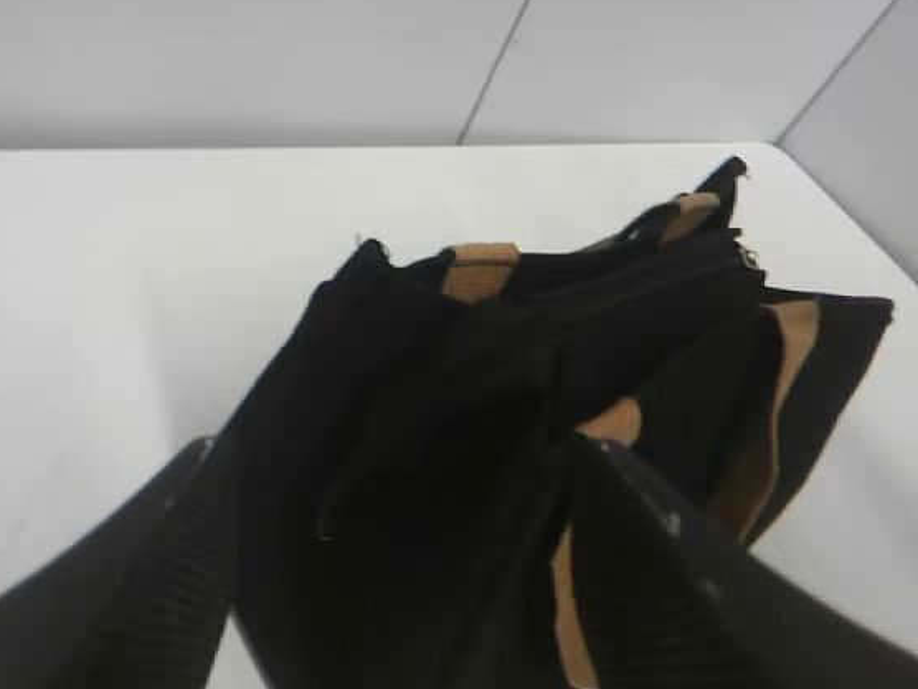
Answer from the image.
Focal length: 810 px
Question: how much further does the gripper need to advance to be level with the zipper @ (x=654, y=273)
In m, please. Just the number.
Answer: 0.158

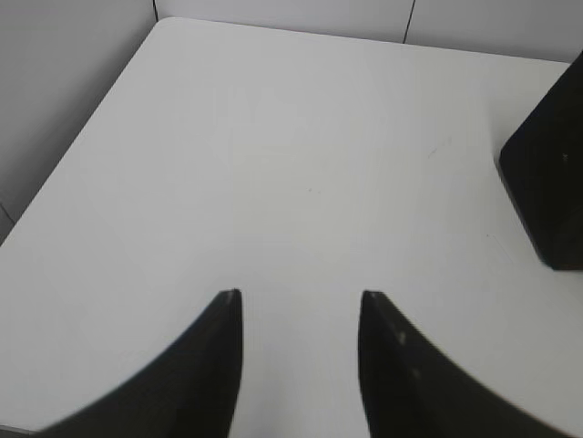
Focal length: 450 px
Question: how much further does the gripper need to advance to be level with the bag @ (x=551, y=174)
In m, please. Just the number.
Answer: 0.292

